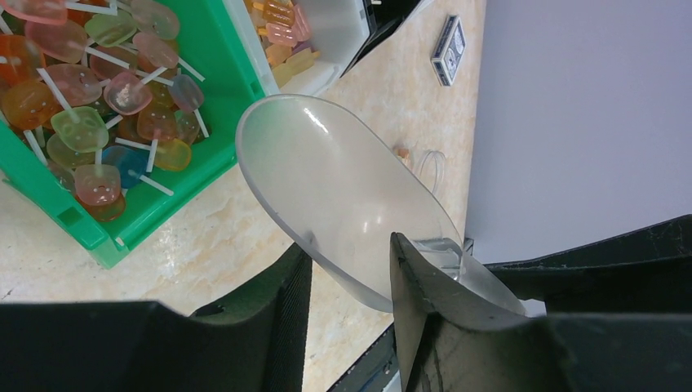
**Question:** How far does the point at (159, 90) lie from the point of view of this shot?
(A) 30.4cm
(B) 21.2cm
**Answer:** (B) 21.2cm

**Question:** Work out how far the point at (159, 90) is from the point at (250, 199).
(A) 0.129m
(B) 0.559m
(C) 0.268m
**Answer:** (A) 0.129m

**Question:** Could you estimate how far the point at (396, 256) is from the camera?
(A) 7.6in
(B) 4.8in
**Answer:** (B) 4.8in

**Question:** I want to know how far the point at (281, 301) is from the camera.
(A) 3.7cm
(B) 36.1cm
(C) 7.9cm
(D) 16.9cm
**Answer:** (C) 7.9cm

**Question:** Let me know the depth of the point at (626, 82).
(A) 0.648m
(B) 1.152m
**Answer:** (A) 0.648m

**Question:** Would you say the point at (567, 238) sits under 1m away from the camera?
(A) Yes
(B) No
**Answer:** (A) Yes

